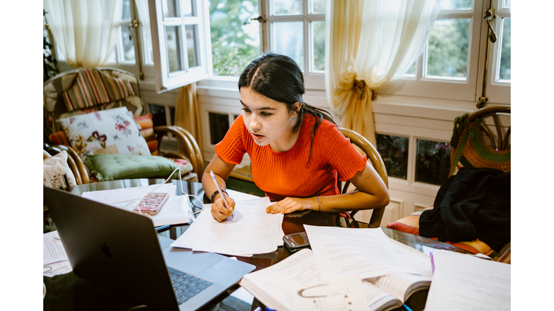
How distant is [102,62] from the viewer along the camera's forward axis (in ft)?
11.7

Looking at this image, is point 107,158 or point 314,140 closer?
point 314,140

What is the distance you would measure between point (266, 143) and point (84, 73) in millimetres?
2061

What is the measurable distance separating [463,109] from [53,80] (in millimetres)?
2516

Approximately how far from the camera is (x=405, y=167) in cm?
244

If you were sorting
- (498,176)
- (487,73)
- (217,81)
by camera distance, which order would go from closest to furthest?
(498,176) < (487,73) < (217,81)

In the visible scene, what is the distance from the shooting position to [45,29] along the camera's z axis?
3777mm

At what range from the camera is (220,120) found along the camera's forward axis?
3189 mm

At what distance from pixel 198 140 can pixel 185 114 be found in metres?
0.22

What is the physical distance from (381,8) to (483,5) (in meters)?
0.49

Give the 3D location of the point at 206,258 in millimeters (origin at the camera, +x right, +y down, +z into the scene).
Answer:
(-170, 250, 1002)

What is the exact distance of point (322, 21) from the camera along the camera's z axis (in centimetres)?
253

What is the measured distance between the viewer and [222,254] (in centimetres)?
103

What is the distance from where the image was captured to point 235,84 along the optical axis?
116 inches

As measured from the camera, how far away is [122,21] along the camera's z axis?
11.2ft

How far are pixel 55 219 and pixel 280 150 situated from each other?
785mm

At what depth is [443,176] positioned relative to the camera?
230 centimetres

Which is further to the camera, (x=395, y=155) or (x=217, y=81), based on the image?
(x=217, y=81)

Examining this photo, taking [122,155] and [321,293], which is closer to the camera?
[321,293]

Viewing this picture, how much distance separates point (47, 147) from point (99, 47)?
1.59 metres

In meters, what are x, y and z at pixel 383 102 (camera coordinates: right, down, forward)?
(0.60, -0.30, 2.35)

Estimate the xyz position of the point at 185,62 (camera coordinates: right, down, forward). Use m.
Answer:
(-0.61, -0.63, 2.79)

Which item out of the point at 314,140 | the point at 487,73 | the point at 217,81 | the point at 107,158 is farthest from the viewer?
the point at 217,81
